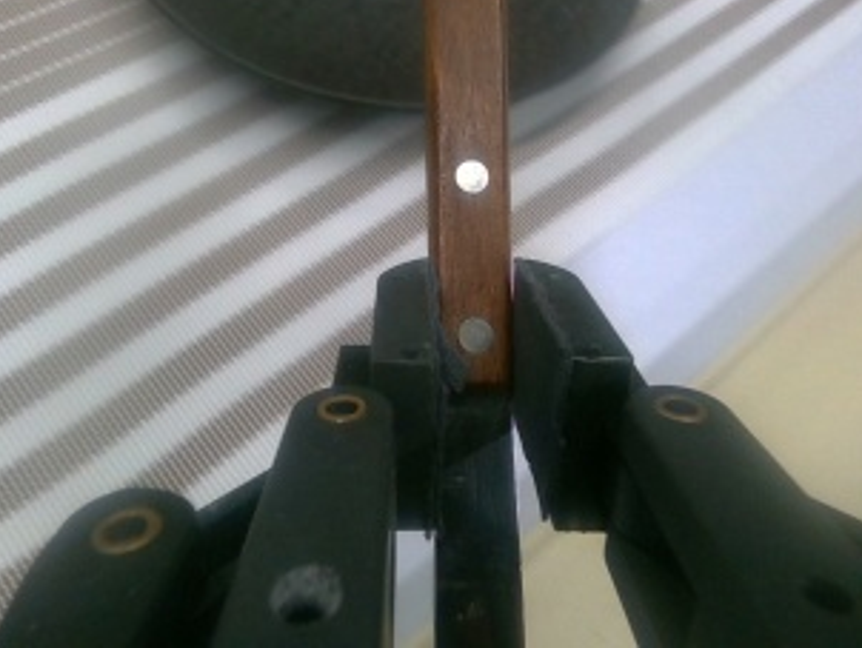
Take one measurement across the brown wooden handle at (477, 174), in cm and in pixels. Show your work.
Actual size ~ 1.2 cm
Opposite edges: (430, 176), (507, 174)
Apparent size = sqrt((507 - 430)**2 + (176 - 174)**2) = 77 px
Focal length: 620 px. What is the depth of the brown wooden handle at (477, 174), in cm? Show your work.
Distance from the camera = focal length * actual size / apparent size = 620 * 1.2 / 77 = 9.7 cm
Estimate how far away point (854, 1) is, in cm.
29.3
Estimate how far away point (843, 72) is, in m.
0.273
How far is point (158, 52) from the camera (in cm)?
22.2
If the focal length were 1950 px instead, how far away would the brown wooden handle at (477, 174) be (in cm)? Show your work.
Distance from the camera = focal length * actual size / apparent size = 1950 * 1.2 / 77 = 30.4 cm
